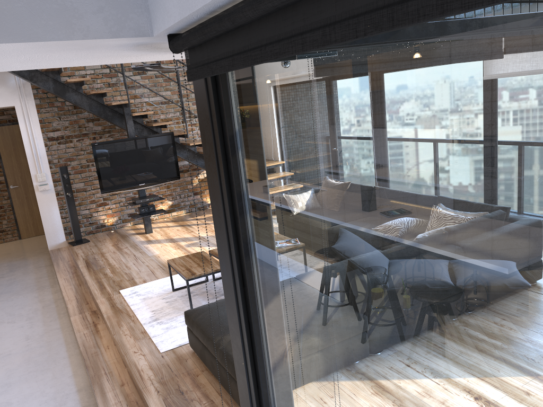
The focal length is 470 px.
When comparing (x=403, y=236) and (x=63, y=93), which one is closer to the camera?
(x=403, y=236)

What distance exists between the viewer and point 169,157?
720 cm

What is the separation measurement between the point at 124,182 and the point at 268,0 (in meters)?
6.56

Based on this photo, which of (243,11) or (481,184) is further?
(243,11)

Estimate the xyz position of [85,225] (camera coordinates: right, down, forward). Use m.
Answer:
(-3.04, 0.24, 7.67)

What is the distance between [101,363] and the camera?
387 cm

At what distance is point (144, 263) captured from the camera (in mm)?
5980

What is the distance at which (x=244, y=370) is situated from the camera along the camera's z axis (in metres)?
1.53

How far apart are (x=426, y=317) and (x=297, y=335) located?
0.50 m

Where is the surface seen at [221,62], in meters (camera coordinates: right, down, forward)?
(-0.11, -0.33, 1.04)

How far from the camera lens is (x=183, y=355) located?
12.0 ft

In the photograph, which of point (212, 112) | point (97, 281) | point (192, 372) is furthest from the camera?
point (97, 281)

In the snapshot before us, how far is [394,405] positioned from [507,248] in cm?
45

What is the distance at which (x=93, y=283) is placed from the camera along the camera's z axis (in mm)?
5471

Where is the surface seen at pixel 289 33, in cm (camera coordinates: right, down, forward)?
(3, -30, 78)

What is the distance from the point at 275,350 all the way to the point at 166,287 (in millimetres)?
3883

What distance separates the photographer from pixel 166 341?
3.90 metres

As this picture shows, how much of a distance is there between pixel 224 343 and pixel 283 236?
2.06m

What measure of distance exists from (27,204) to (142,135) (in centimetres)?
305

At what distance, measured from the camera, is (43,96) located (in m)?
7.10

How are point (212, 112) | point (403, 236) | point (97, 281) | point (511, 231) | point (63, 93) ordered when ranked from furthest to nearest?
1. point (63, 93)
2. point (97, 281)
3. point (212, 112)
4. point (403, 236)
5. point (511, 231)

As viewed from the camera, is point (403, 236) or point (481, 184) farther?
point (403, 236)

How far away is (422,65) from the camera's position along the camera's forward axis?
26.8 inches
